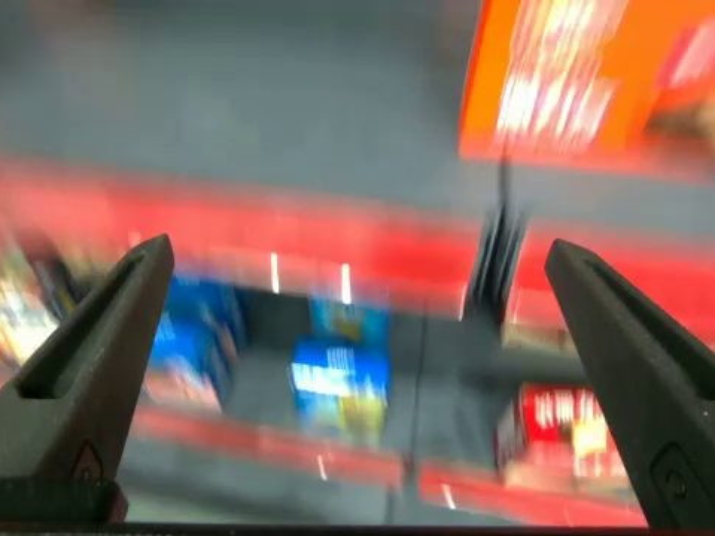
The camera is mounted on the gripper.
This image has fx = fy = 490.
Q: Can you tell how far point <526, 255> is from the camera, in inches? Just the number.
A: 9.1
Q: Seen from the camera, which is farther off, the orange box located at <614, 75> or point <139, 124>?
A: point <139, 124>
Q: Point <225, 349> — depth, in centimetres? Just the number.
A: 55.6
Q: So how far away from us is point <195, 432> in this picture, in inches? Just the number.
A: 22.6
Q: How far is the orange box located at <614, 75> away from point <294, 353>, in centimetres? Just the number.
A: 47.7
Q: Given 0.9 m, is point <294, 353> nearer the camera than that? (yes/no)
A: Yes
